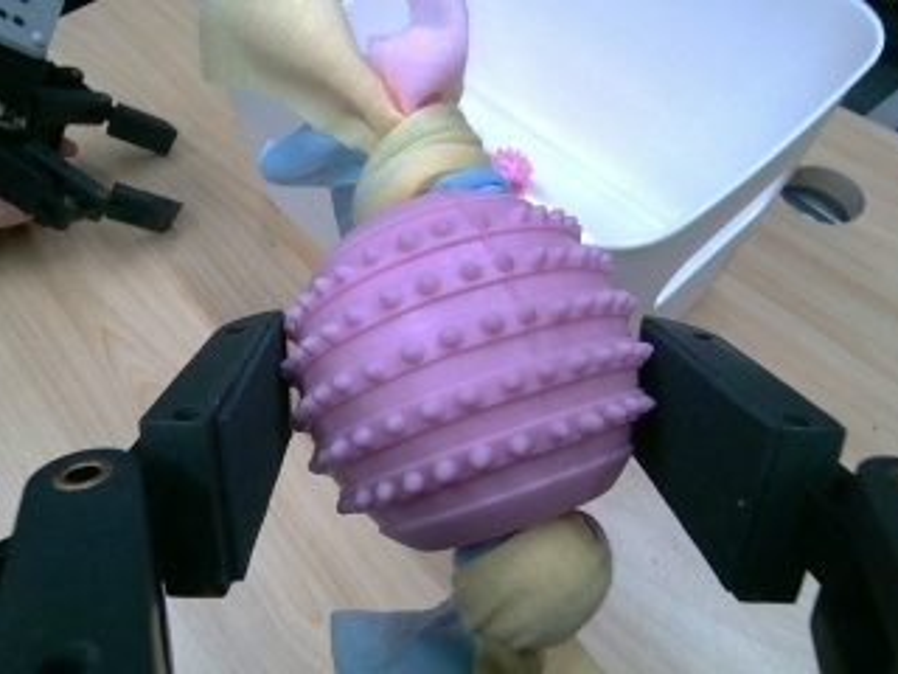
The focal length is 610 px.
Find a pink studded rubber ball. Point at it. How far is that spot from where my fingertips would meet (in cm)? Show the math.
Where the fingertips would meet: pixel (459, 372), depth ≈ 11.2 cm
Pink studded rubber ball: pixel (467, 358), depth ≈ 7.8 cm
Ahead = object depth − fingertip depth = 7.8 − 11.2 = -3.4 cm
Right of the fingertips ≈ -0.2 cm
Down from the fingertips ≈ -0.4 cm
Straight-line distance = √(ahead² + right² + down²) = √((-3.4)² + (-0.2)² + (-0.4)²) = 3.4 cm
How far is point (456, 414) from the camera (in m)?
0.076
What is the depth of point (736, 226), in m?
0.248
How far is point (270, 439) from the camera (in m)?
0.091
